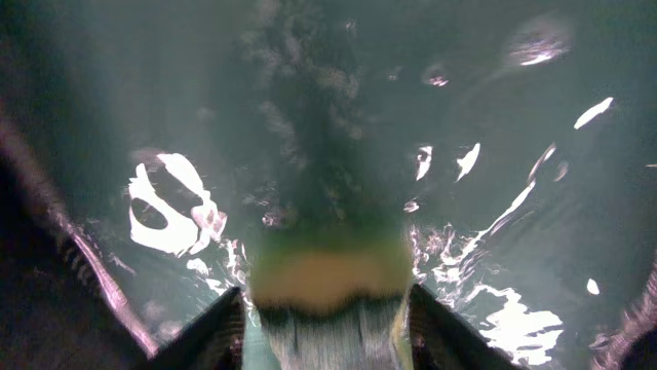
The camera is separated from point <539, 347> by 11.8 centimeters.
A straight line from point <463, 211> to point <241, 210> would be 5.9 centimeters long.
Straight-line distance, point <132, 134> to point <304, 264>: 5.5 centimeters.
As far as I can tell, point <132, 134> is 7.9 centimeters from the camera.
Point <467, 42> has a depth from the camera of 6.6 centimeters.
The front-to-back separation from point <619, 113> back to point <304, 264> is 2.4 centimeters.
Point <463, 211> sits 8.7 centimeters from the camera.
Measured from the camera, point <241, 210> is 9.0 centimeters away.
